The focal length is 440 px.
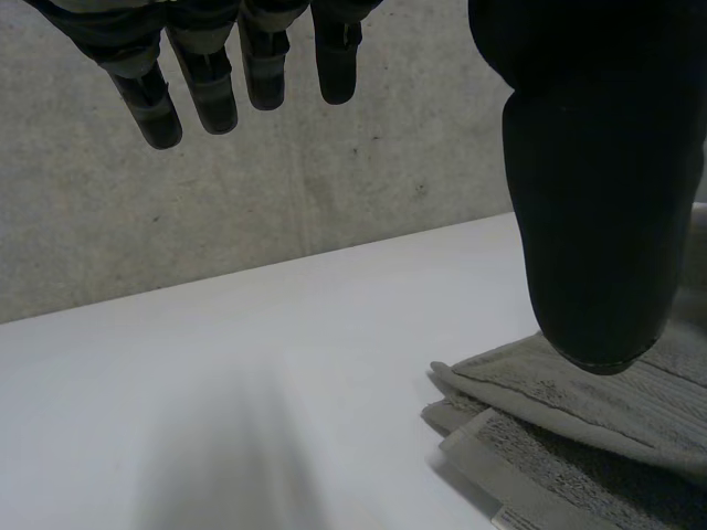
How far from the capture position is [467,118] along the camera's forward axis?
0.741 meters

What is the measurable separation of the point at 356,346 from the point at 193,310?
0.780 feet

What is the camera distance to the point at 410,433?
281 mm

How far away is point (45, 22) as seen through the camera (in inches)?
19.98

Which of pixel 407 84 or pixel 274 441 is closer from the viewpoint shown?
pixel 274 441

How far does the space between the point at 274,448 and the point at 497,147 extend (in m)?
0.677

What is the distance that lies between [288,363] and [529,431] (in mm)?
203

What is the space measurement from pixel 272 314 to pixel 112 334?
0.608 feet

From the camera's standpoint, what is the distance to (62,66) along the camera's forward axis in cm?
52.3

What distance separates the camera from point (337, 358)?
38.2 centimetres

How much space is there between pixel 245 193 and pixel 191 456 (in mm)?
433

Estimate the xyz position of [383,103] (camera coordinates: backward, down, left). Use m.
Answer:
(-0.681, -0.261, -0.046)

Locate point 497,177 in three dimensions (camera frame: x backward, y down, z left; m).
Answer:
(-0.797, -0.169, -0.264)

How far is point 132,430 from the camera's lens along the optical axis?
0.317 m

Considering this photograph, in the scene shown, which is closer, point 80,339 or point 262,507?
point 262,507

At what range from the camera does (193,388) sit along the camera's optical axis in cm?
36.1

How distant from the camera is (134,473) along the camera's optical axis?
27.4cm

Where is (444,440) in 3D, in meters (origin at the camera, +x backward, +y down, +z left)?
(-0.271, 0.107, -0.056)

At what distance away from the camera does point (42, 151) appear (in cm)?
53.9

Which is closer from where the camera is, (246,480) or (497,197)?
(246,480)

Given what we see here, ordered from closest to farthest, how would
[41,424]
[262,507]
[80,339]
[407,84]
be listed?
[262,507] → [41,424] → [80,339] → [407,84]

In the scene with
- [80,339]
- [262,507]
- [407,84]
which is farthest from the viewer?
[407,84]

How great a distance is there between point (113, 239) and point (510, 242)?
1.871 ft
